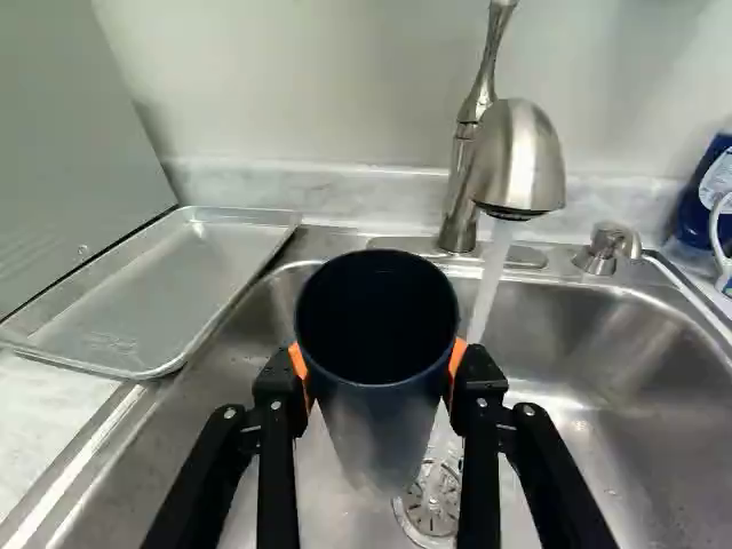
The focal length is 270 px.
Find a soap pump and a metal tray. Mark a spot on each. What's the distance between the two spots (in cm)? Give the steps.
Soap pump: pixel (609, 246), depth ≈ 35.5 cm
Metal tray: pixel (153, 292), depth ≈ 35.2 cm
Offset in the image plane ≈ 59.7 cm
Depth offset = 35.5 - 35.2 = 0.3 cm
Total distance = √(offset in the image plane² + depth offset²) = √(59.7² + 0.3²) = 59.7 cm
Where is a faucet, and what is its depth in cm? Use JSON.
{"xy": [520, 160], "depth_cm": 14.3}
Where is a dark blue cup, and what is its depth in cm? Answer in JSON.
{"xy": [382, 412], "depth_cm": 11.0}
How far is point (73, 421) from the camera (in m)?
0.225
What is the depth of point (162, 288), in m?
0.355
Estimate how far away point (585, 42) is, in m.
0.323
